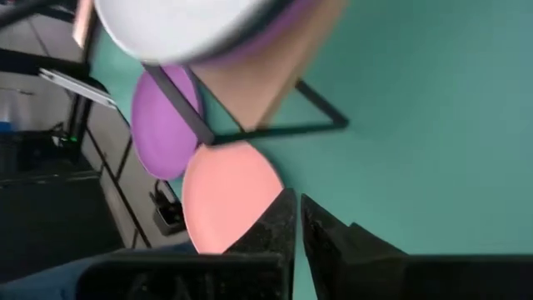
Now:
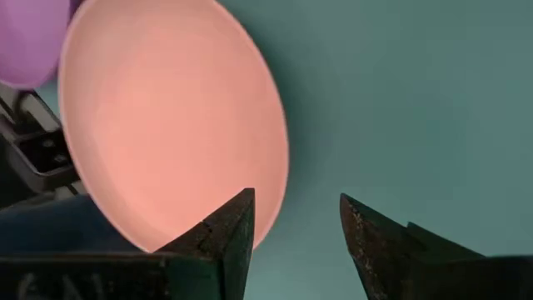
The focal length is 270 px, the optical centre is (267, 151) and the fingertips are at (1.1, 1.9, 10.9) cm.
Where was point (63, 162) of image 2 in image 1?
[178, 219]
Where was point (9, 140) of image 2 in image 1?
[154, 206]
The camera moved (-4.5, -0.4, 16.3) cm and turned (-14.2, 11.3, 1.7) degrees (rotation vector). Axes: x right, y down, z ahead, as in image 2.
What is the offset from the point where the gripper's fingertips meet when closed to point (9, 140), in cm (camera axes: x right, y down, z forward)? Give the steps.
In image 1: (154, 206)
Lens distortion: small
Corrected for the turn = (154, 206) rotated by (14.2, -11.3, -1.7) degrees = (89, 145)
Shift in x = 89 - 9 = 80 px
Pixels from centre = 89 - 267 = -178 px
Depth = (focal length * move right - pixels from centre * move ahead) / shift = (270 * (-4.5) - (-178) * 16.3) / 80 = (-1215 - (-2901.4)) / 80 = 1686.4 / 80 = 21.1 cm
Right of the camera: about -20.4 cm
Down from the camera: about -0.9 cm
From the fingertips = (right, down, depth) - fingertips = (-20.4, -0.9, 21.1) - (1.1, 1.9, 10.9) = (-21.5, -2.8, 10.2) cm
If I closed now, would that point be between the fingertips? no
